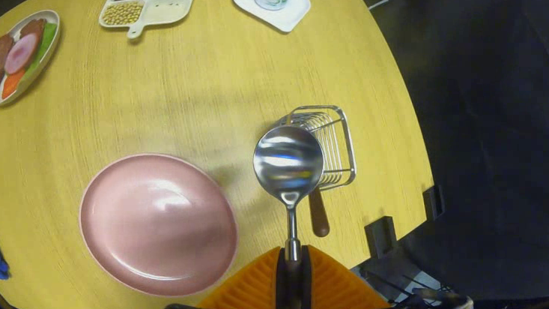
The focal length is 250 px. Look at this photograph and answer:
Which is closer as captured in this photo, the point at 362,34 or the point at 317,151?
the point at 317,151

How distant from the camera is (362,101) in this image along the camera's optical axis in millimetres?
430

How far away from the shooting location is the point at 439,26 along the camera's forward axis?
1.743 ft

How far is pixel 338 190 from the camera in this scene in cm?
38.2

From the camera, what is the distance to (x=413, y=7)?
57.5 cm

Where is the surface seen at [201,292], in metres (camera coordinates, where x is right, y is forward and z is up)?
(-0.107, 0.279, -0.218)

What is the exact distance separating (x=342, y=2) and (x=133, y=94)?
1.692 feet

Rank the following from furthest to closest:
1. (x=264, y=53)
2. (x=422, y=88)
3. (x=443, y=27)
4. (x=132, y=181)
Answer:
1. (x=422, y=88)
2. (x=443, y=27)
3. (x=264, y=53)
4. (x=132, y=181)

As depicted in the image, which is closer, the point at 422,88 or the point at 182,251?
the point at 182,251

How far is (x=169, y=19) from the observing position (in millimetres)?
312

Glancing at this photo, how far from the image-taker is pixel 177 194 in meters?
0.29

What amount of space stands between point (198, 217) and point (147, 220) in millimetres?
69

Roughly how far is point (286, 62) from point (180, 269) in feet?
1.29

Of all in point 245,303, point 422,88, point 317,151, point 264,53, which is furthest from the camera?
point 422,88

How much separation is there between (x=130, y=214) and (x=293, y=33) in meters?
0.43

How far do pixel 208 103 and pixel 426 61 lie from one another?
0.71 meters

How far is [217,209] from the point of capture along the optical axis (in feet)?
0.98

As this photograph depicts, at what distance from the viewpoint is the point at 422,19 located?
570 millimetres

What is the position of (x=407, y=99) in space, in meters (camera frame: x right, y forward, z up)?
(0.295, 0.481, 0.143)

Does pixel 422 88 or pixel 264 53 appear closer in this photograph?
pixel 264 53

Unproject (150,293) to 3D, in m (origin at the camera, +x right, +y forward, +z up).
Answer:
(-0.166, 0.239, -0.204)

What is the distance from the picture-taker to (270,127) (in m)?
0.36

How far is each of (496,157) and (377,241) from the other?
0.57m
